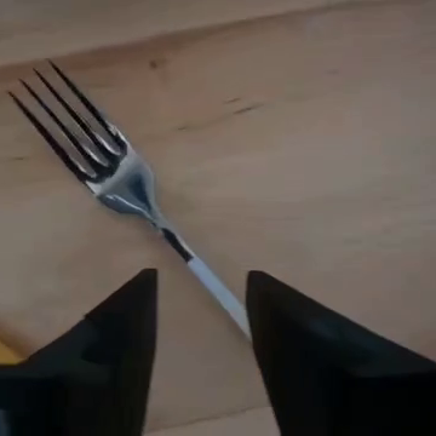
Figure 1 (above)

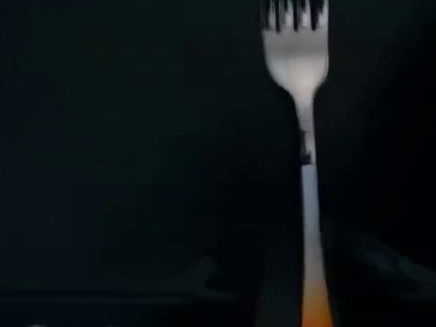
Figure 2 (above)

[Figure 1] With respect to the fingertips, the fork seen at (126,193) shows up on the left side of the frame.
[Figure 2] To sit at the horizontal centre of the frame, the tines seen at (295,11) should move left.
